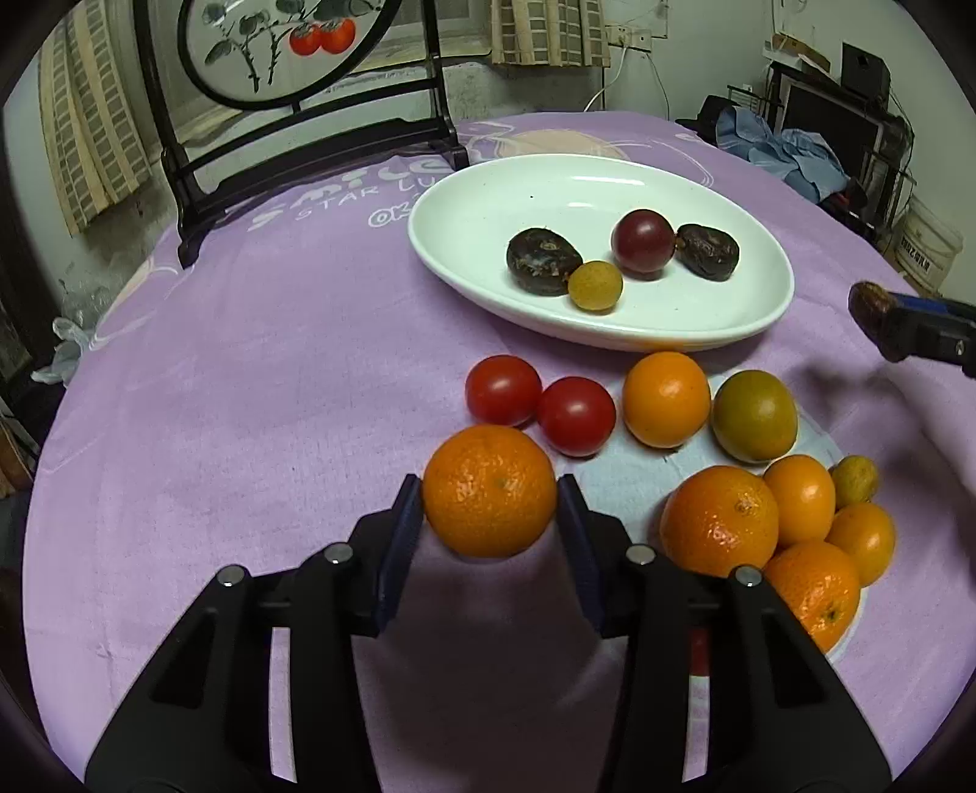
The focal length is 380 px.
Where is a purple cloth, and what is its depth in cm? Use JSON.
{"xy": [244, 366], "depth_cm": 18.4}
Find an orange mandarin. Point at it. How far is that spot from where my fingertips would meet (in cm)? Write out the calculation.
Where the fingertips would meet: at (487, 485), depth ≈ 13.1 cm
Orange mandarin: at (490, 490), depth ≈ 10.3 cm
Ahead = object depth - fingertip depth = 10.3 - 13.1 = -2.8 cm
Right of the fingertips ≈ 0.1 cm
Down from the fingertips ≈ -0.6 cm
Distance = √(ahead² + right² + down²) = √((-2.8)² + 0.1² + (-0.6)²) = 2.9 cm
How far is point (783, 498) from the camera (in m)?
0.096
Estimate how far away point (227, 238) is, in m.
0.315
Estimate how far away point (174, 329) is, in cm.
21.4
